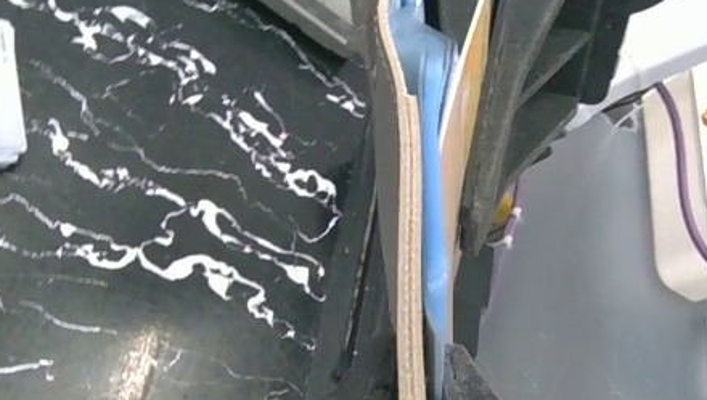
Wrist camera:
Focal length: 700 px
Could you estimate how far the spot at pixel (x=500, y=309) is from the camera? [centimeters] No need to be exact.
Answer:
62 cm
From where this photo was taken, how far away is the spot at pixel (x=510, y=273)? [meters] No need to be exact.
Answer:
0.64 m
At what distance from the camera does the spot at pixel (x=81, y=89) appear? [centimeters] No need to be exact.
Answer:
47 cm
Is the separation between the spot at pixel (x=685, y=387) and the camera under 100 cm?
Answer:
yep
